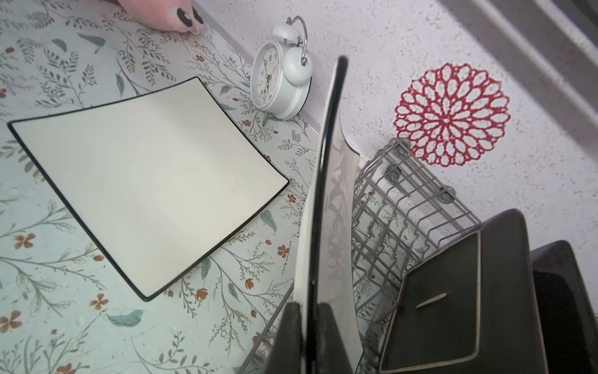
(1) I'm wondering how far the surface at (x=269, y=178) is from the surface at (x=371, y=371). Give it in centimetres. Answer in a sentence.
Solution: The estimated distance from the surface at (x=269, y=178) to the surface at (x=371, y=371) is 27.7 centimetres.
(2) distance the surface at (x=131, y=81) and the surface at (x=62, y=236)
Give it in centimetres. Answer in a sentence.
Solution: The real-world distance between the surface at (x=131, y=81) and the surface at (x=62, y=236) is approximately 21.6 centimetres.
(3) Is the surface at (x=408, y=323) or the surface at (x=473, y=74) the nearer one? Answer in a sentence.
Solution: Comparing the surface at (x=408, y=323) and the surface at (x=473, y=74), the smaller distance from the camera belongs to the surface at (x=408, y=323).
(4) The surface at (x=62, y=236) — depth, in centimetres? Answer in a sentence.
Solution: The estimated depth of the surface at (x=62, y=236) from the camera is 24.6 centimetres.
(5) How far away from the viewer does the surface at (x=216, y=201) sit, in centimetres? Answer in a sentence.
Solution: The depth of the surface at (x=216, y=201) is 32.2 centimetres.
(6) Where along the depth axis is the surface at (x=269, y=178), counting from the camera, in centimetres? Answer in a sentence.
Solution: Relative to the camera, the surface at (x=269, y=178) sits at a depth of 36.0 centimetres.
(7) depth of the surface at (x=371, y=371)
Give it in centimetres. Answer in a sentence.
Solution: In camera coordinates, the surface at (x=371, y=371) has a depth of 31.6 centimetres.
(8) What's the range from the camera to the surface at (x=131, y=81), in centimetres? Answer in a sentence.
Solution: The depth of the surface at (x=131, y=81) is 35.3 centimetres.
